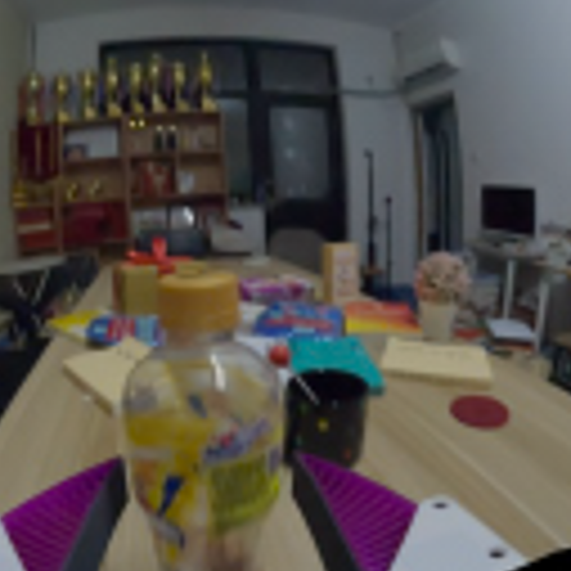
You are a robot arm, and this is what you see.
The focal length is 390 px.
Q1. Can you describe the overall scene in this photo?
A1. The photo shows a room with a long wooden table covered with assorted items, including a clear bottle in the foreground and a dark cup. Behind it are shelves topped with a row of gold trophies, and a screen sits on a desk to the right. Purple ridged gripper fingers are visible at the bottom.

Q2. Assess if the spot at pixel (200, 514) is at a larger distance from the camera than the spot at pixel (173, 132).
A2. No

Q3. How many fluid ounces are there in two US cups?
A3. Two US cups contain 16 US fluid ounces.

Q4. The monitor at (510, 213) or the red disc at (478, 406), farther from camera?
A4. monitor

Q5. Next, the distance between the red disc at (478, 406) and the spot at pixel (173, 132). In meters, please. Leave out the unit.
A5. 3.19

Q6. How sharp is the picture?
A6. Rather blurry and low resolution

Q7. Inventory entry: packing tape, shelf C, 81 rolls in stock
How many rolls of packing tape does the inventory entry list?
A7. The entry lists 81 rolls of packing tape.

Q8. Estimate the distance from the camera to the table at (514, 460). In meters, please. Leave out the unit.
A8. 0.34

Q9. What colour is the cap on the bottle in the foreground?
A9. Yellow-orange

